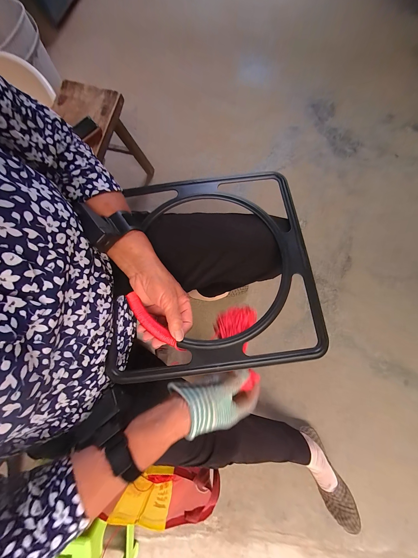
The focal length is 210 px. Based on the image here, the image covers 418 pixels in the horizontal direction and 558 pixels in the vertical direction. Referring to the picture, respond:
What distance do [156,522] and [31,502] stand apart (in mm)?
399

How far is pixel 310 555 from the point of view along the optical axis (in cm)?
69.4

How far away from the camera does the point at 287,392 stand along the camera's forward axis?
78.8cm

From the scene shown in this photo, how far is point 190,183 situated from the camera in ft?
1.293

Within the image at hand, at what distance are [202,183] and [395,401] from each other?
1059mm

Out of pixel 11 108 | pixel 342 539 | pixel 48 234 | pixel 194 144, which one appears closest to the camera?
pixel 48 234

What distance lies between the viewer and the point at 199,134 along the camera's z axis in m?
1.265

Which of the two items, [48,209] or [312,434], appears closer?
[48,209]

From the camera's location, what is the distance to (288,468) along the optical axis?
732mm

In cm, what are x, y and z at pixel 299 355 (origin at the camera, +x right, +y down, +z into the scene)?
(12.9, 10.9, 29.5)

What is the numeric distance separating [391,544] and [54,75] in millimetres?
2276

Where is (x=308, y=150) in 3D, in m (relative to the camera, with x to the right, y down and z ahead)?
(0.495, -0.640, 1.029)

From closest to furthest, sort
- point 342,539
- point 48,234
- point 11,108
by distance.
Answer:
point 48,234 → point 11,108 → point 342,539

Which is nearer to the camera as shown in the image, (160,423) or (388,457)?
(160,423)

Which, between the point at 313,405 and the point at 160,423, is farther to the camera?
the point at 313,405

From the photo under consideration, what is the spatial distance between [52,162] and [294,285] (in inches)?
31.98

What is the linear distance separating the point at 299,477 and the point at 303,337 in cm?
48.4

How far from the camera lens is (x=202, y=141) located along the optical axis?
4.144ft

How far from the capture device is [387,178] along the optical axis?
33.62 inches

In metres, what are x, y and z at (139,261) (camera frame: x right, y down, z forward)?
(-0.102, -0.026, 0.307)

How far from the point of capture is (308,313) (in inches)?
32.54

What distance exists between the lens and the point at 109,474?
245 mm

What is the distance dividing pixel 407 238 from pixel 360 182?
0.300 metres
